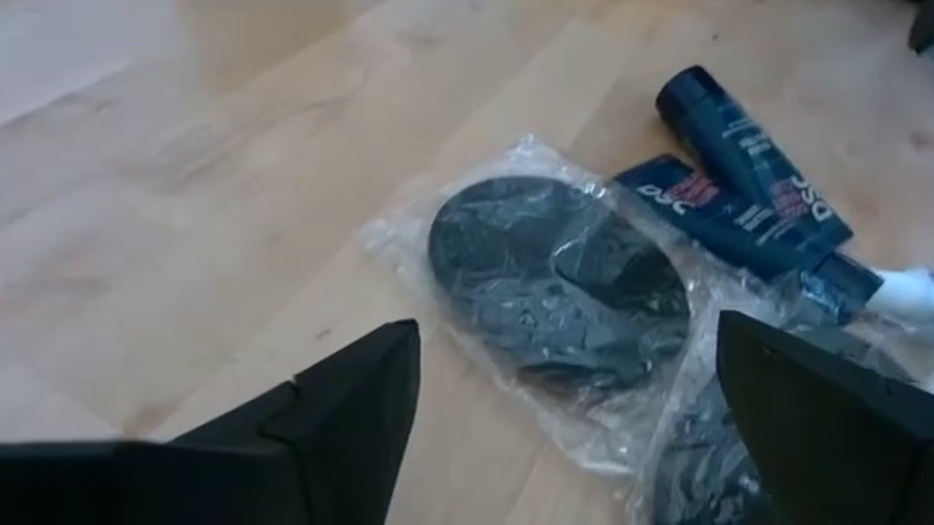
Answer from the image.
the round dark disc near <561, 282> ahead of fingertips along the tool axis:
6.1 cm.
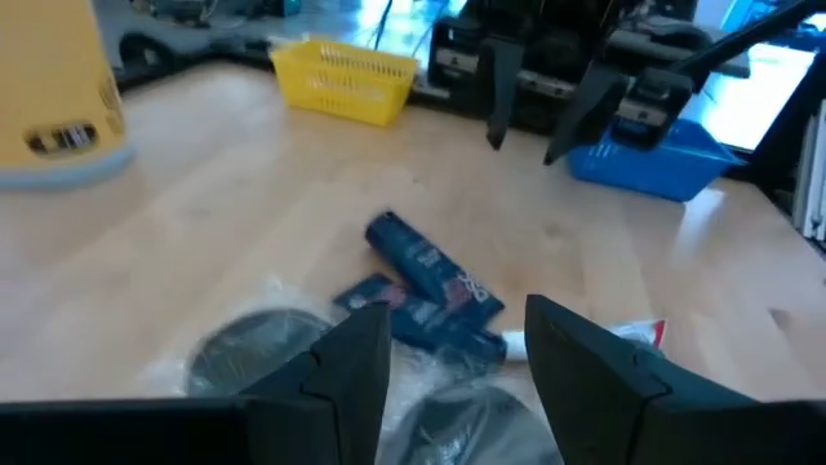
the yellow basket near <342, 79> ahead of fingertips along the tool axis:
39.3 cm.
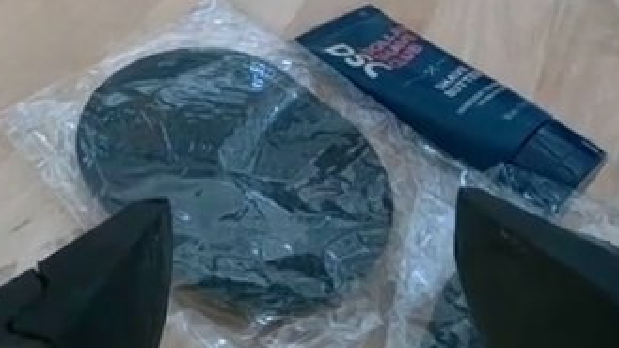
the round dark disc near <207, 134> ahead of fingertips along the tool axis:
7.5 cm.
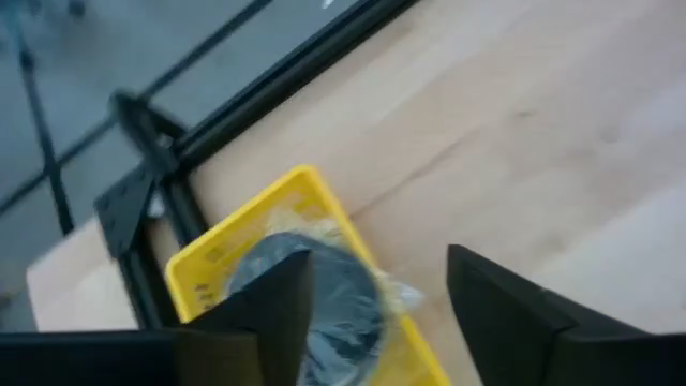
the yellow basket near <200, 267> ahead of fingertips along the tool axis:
9.4 cm.
